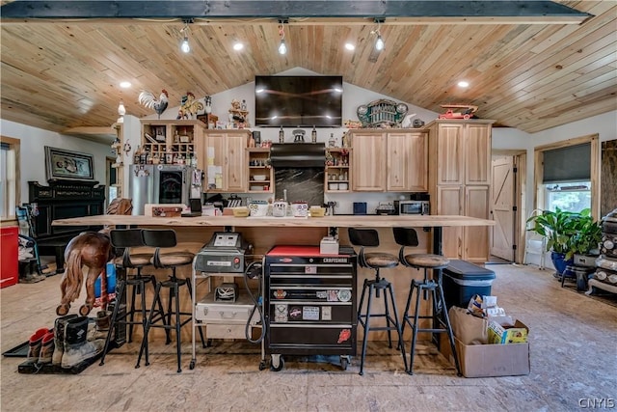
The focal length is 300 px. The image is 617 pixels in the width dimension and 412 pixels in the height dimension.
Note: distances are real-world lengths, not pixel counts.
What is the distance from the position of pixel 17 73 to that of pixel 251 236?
380 cm

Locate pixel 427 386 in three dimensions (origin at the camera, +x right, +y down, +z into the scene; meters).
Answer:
(0.85, 1.28, 2.13)

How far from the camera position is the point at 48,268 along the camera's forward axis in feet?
17.1

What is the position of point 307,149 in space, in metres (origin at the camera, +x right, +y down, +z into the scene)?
(-0.02, -0.93, 4.88)

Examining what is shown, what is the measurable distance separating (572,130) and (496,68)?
2201mm

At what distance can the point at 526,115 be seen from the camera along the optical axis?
16.3ft

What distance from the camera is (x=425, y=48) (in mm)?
3789

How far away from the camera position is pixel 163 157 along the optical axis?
4.85m

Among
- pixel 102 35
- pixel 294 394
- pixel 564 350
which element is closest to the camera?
pixel 294 394

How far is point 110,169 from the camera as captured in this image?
7.41 metres

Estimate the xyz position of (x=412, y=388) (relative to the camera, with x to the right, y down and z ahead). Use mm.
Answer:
(731, 1285, 2107)

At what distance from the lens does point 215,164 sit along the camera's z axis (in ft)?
17.1

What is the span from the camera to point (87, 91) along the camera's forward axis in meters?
4.42

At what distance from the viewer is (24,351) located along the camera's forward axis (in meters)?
2.53

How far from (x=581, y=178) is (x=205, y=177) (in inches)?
243

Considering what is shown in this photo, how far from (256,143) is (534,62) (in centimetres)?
408

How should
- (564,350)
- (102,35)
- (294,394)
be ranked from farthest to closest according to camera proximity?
(102,35) → (564,350) → (294,394)

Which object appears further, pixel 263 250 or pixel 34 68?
pixel 34 68

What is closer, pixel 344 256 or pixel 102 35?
pixel 344 256

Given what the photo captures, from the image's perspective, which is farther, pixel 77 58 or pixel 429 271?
pixel 77 58

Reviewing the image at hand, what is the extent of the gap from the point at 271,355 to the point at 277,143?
3.56 meters

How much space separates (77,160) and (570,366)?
8219 millimetres

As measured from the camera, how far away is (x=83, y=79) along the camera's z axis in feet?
13.5
